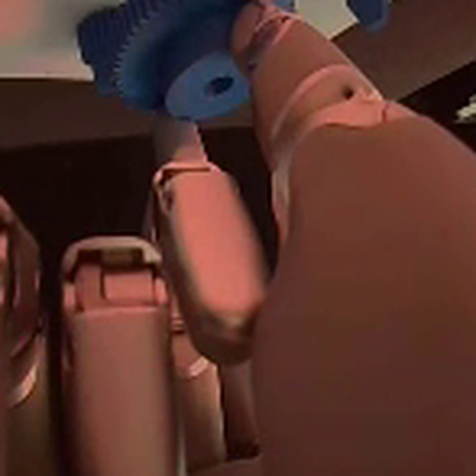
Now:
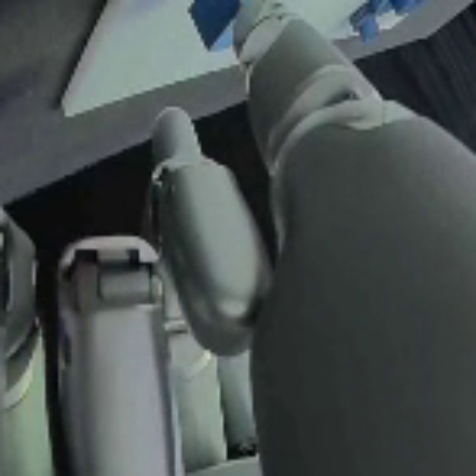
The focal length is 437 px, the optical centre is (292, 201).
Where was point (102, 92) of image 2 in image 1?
out of view
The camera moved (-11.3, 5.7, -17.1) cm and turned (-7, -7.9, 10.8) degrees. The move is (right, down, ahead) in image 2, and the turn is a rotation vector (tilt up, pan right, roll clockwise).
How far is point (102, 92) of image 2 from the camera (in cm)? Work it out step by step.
Match in image 1: out of view, so can't triangulate
Depth ≈ 18.0 cm
